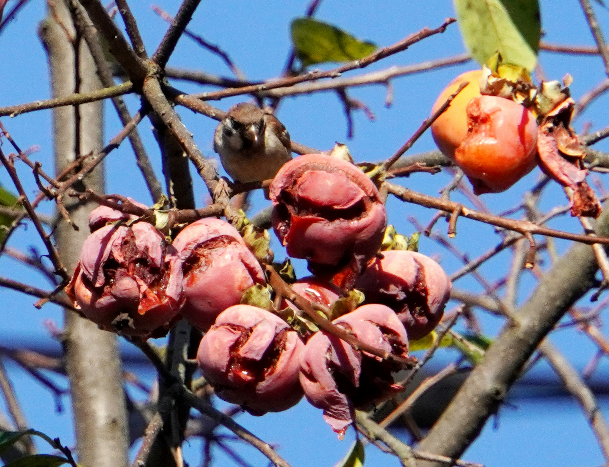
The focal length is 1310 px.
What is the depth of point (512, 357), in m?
1.443
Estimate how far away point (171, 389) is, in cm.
112.4
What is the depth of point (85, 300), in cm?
79.0
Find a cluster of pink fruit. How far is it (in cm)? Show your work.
Position in the image: (256, 334)
Endpoints: (76, 276), (444, 303)
Apparent span = √((444 - 76)² + (303 - 276)²) = 369 px
Real span ≈ 22.1 cm
Depth = focal length × real span / apparent span = 1310 × 22.1 / 369 = 78.5 cm
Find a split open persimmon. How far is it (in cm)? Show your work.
Position in the image: (486, 136)
Endpoints: (448, 86), (519, 178)
Apparent span = √((519 - 448)² + (178 - 86)²) = 116 px
Real span ≈ 8.2 cm
Depth = focal length × real span / apparent span = 1310 × 8.2 / 116 = 92.6 cm
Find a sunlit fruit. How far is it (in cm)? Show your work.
Position in the image: (253, 359)
Endpoints: (218, 316), (289, 407)
Apparent span = √((289 - 218)² + (407 - 316)²) = 115 px
Real span ≈ 6.9 cm
Depth = focal length × real span / apparent span = 1310 × 6.9 / 115 = 78.6 cm
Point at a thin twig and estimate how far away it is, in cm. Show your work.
Position in the image: (329, 72)
Endpoints: (194, 96), (453, 21)
Apparent span = √((453 - 194)² + (96 - 21)²) = 270 px
Real span ≈ 19.8 cm
Depth = focal length × real span / apparent span = 1310 × 19.8 / 270 = 96.1 cm
